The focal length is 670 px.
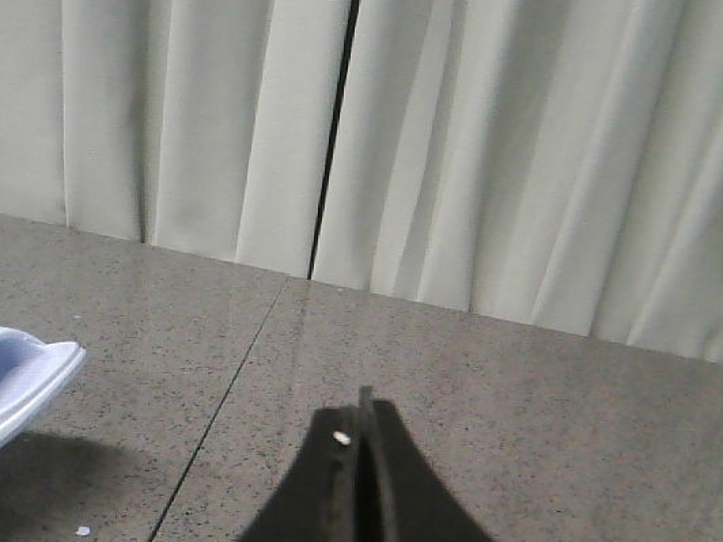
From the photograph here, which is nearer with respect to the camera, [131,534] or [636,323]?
[131,534]

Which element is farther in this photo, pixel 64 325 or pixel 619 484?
pixel 64 325

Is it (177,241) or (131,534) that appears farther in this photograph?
(177,241)

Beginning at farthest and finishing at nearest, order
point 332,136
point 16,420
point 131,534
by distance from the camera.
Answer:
point 332,136
point 131,534
point 16,420

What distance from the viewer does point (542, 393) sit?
2.057 feet

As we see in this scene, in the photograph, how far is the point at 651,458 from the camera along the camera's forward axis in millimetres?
556

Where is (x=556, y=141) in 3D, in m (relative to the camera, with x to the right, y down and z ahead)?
(0.206, -0.137, 0.718)

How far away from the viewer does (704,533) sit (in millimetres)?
480

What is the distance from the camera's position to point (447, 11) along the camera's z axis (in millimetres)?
673

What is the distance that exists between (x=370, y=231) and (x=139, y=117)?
28.5 centimetres

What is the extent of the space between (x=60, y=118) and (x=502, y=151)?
48.2 centimetres

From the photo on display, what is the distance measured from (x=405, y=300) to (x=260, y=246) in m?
0.179

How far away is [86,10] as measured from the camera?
0.674 meters

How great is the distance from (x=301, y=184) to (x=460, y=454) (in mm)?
352

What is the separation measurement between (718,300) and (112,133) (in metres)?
0.692

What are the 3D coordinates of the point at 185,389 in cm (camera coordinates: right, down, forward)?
(-13.8, 9.3, 52.1)

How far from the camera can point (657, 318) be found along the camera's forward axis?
760 mm

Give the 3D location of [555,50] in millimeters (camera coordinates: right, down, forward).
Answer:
(196, -223, 689)

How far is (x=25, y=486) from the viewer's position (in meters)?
0.395

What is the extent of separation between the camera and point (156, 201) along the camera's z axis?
76.1cm

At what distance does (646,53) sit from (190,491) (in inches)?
22.34

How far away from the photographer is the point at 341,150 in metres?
0.713

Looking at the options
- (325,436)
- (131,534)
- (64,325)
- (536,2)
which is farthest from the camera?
(536,2)
